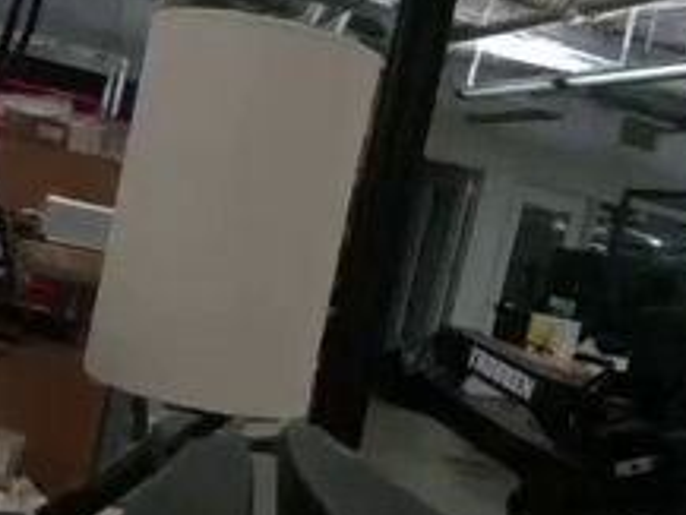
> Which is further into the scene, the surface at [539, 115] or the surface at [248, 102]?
The surface at [539, 115].
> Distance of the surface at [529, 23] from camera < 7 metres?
Yes.
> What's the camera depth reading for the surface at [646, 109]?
5.35 metres.
